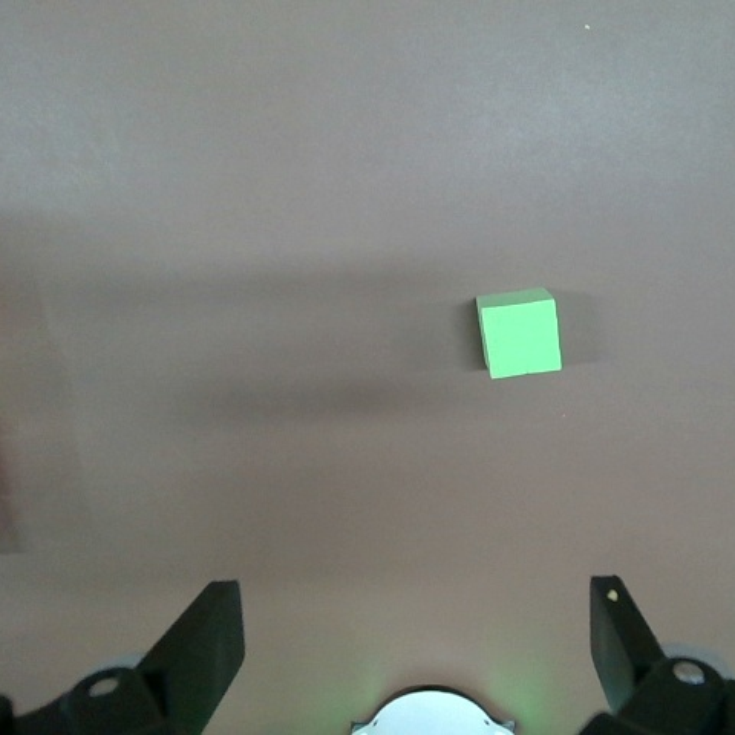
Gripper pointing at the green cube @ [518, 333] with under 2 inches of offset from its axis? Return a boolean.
false
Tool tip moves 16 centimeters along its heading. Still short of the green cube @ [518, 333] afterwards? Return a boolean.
true
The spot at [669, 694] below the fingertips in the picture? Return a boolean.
true
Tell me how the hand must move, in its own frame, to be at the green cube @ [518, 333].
2.5 inches right, then 2.1 inches up, then 12.7 inches forward
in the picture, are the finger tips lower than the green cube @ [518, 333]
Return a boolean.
true
